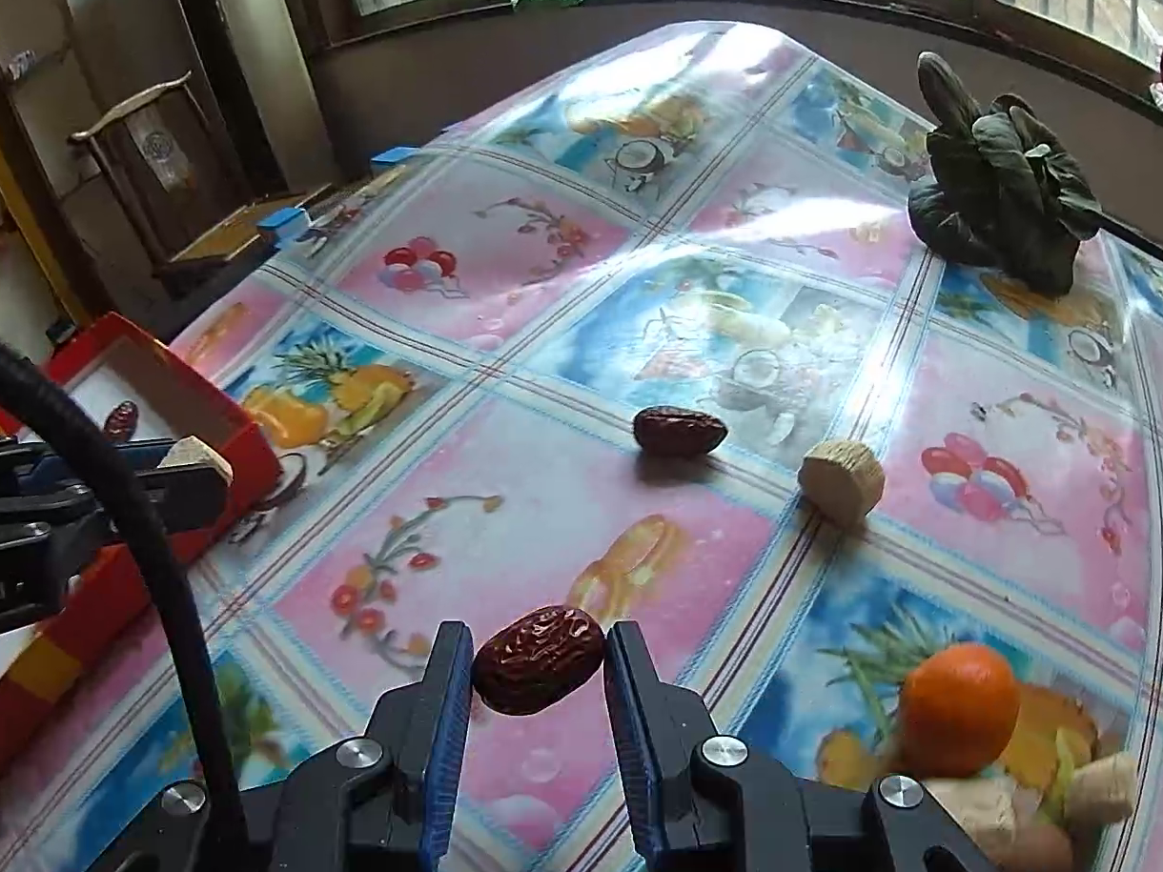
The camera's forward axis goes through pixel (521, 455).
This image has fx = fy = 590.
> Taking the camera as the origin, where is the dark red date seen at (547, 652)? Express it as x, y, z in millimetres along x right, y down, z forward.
4, 31, 112
